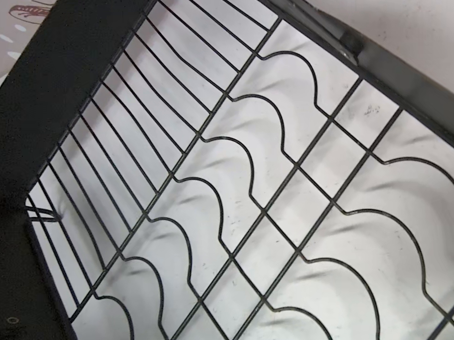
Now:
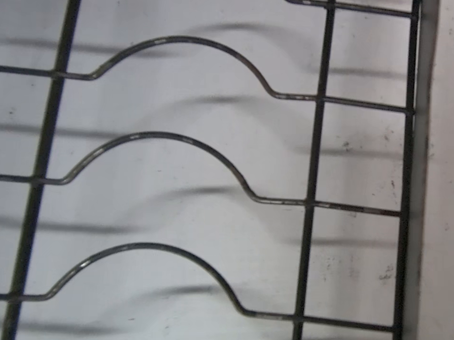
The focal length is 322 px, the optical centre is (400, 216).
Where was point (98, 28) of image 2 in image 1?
[221, 43]
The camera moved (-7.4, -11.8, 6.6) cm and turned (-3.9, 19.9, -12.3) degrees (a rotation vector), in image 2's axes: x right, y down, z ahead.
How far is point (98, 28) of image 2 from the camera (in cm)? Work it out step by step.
Match in image 1: (221, 43)
Lens distortion: small, but non-square pixels can throw off triangulation
Estimated depth ~ 13.0 cm
